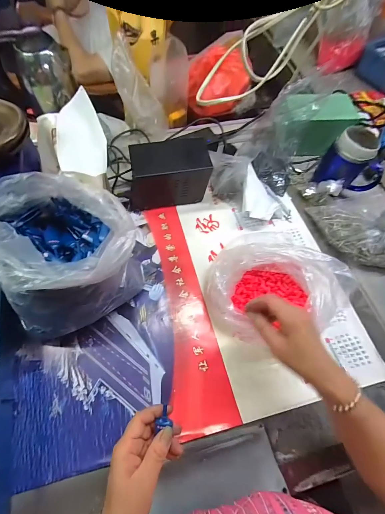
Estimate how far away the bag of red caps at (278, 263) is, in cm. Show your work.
Opposite edges: (203, 286), (354, 286)
True span ≈ 26.8 cm
Span in the image = 354 − 203 = 151 px
Focal length ≈ 250 px
Depth = focal length × true span ÷ span in the image = 250 × 26.8 ÷ 151 = 44.4 cm
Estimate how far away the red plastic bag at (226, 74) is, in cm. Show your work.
Opposite edges: (225, 34), (225, 114)
True span ≈ 20.5 cm
Span in the image = 114 − 34 = 80 px
Depth = focal length × true span ÷ span in the image = 250 × 20.5 ÷ 80 = 64.1 cm
